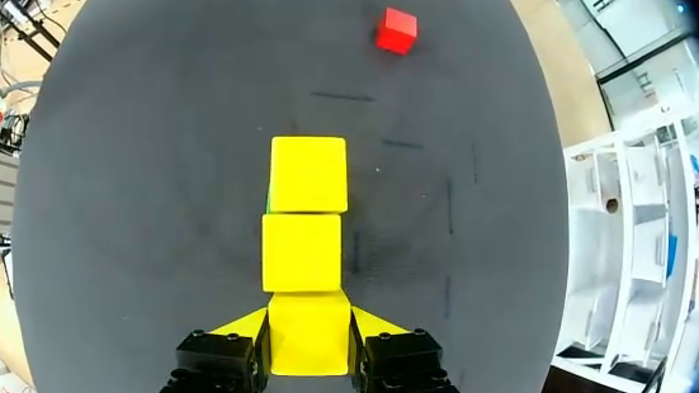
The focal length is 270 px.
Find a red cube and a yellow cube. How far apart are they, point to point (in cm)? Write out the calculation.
Red cube: pixel (396, 36), depth ≈ 19.2 cm
Yellow cube: pixel (308, 165), depth ≈ 10.4 cm
Offset in the image plane ≈ 15.6 cm
Depth offset = 19.2 − 10.4 = 8.8 cm
Distance = √(offset in the image plane² + depth offset²) = √(15.6² + 8.8²) = 17.9 cm
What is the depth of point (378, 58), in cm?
20.9
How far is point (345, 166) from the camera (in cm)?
10.6
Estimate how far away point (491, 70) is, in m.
0.226
